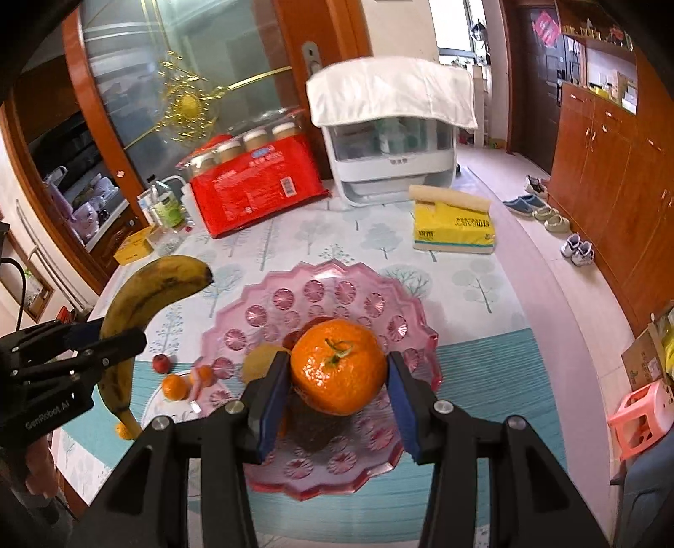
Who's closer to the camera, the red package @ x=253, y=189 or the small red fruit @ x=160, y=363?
The small red fruit.
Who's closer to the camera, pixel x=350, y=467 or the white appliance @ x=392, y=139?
Pixel x=350, y=467.
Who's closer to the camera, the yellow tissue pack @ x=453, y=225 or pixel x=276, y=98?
The yellow tissue pack @ x=453, y=225.
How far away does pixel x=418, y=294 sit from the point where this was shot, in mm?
Approx. 356 millimeters.
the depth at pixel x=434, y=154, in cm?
Approx. 40.9 centimeters.
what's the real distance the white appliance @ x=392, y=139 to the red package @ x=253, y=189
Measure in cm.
Approx. 30.8 centimeters.
